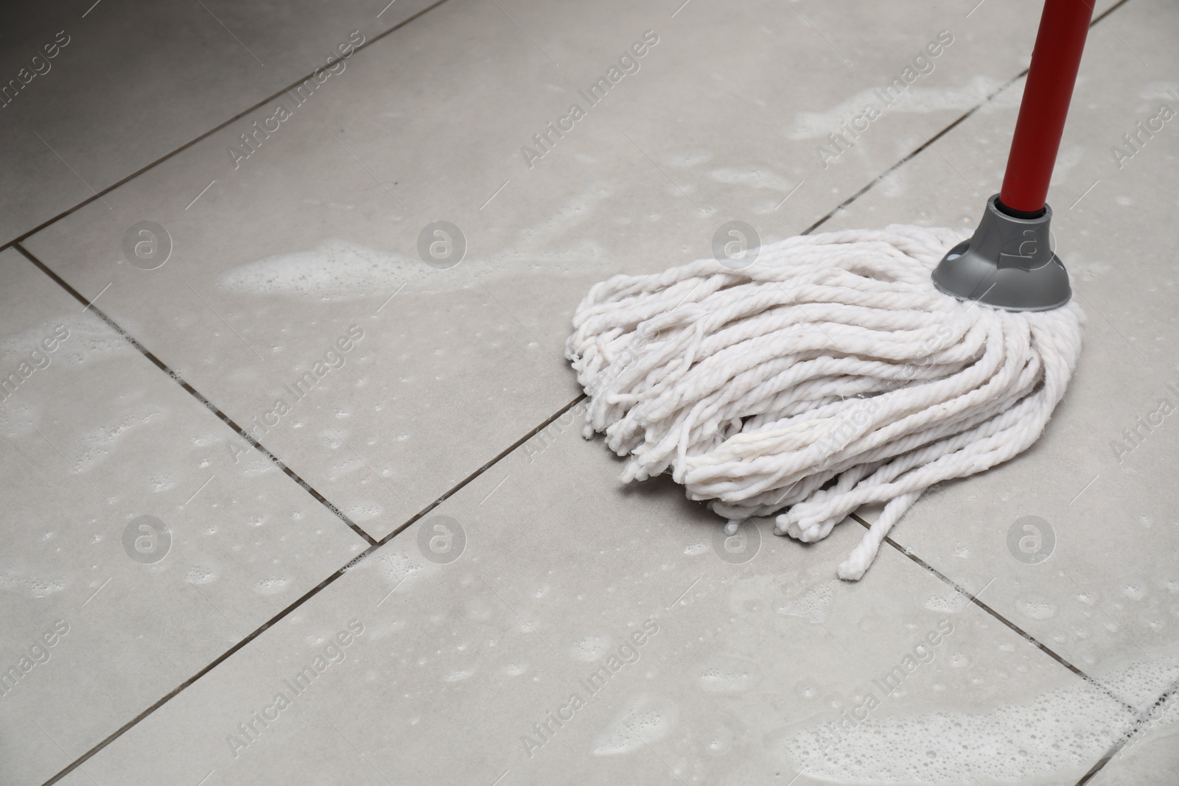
Q: So how far away from us is the mop yarn tassel in this picture, in centimeters? Round it.
A: 89
Q: At what distance from the camera does the grey plastic mop collar appear, in centimeters? Round it.
A: 92
Q: What depth does the camera see point (455, 586) at, in centimeters? Round it.
A: 86
Q: Please determine how far apart the mop yarn tassel located at (816, 381) and point (1006, 596) are. (in centimeters) Round it.
A: 14
Q: does point (1003, 325) sit closer to the lens than point (96, 121) does
True or false?
A: True
Q: Checking: how far is the grey plastic mop collar located at (1006, 264) from point (1003, 325), in centimeters? Round it.
A: 3
Q: Estimate how far point (96, 121) lies from point (455, 586) in the physical scene. (in centimeters) Round it.
A: 47
Q: At what distance from the camera does point (1006, 596) appear, in centimeters? Round it.
A: 85
